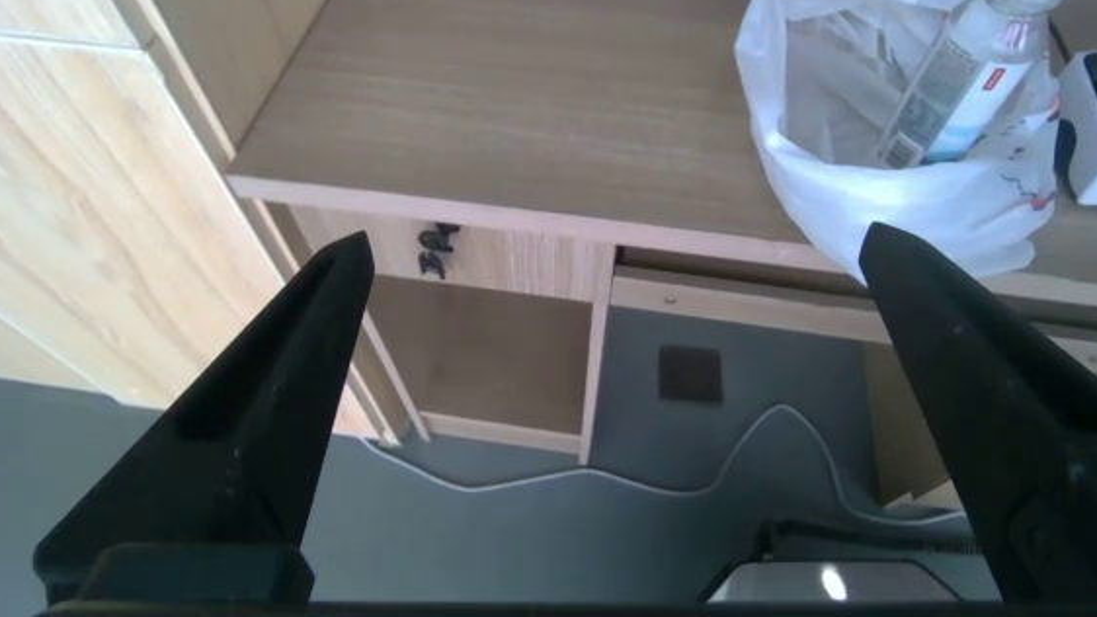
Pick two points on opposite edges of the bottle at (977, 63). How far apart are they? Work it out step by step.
Actual size ≈ 5.6 cm
Opposite edges: (941, 33), (1011, 92)
Size in the image = √((1011 - 941)² + (92 - 33)²) = 92 px
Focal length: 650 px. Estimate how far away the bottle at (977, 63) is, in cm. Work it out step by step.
Depth = focal length · actual size / size in the image = 650 · 5.6 / 92 = 39.6 cm
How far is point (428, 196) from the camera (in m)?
0.489
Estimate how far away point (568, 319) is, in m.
1.072
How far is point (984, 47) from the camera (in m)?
0.370
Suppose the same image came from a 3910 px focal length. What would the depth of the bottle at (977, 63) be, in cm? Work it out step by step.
Depth = focal length · actual size / size in the image = 3910 · 5.6 / 92 = 238.0 cm
